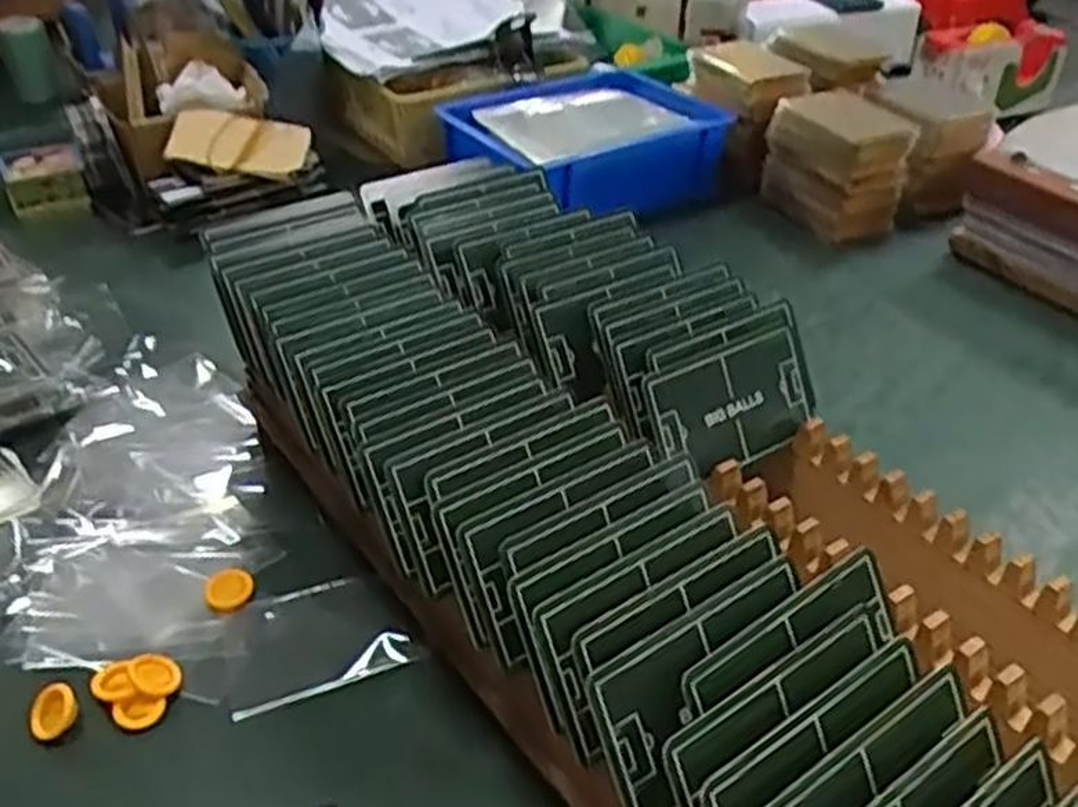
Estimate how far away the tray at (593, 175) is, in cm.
77.4
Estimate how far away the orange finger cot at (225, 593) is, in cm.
42.8
